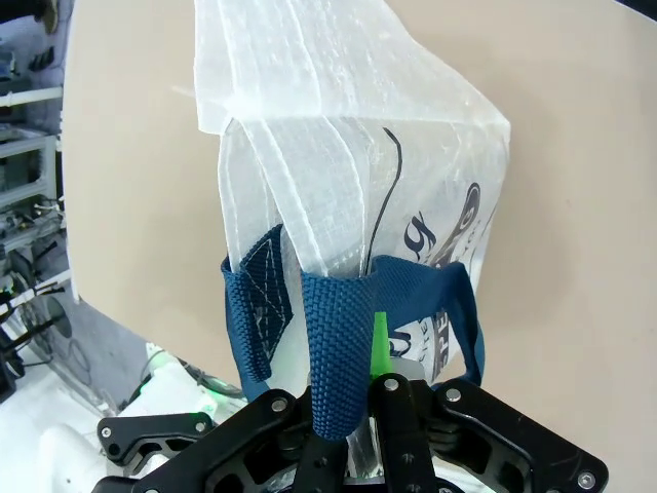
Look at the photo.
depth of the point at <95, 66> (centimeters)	42
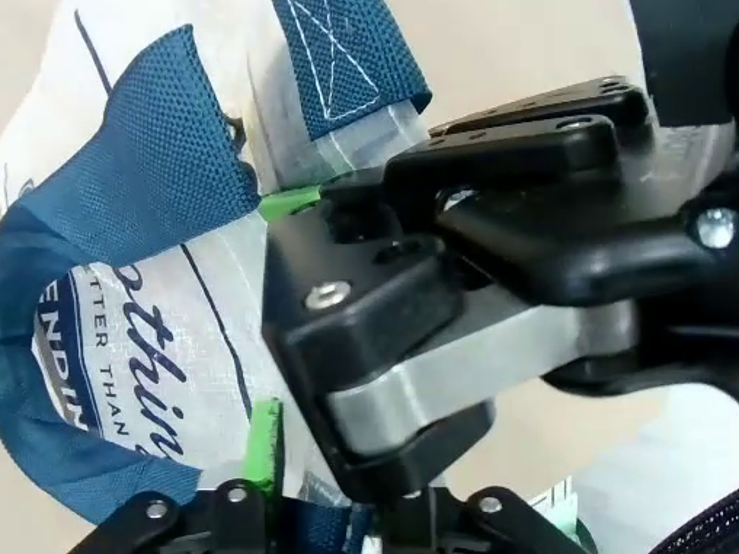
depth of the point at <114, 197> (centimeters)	13
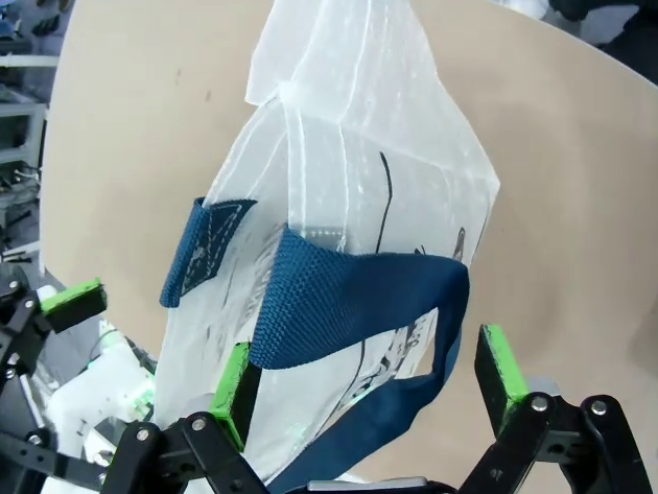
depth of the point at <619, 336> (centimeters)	31
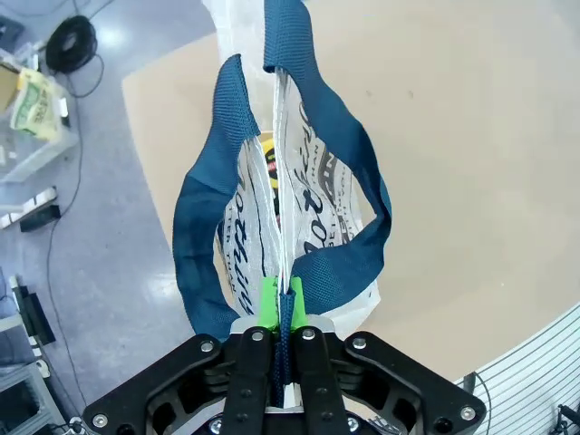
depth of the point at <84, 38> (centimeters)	119
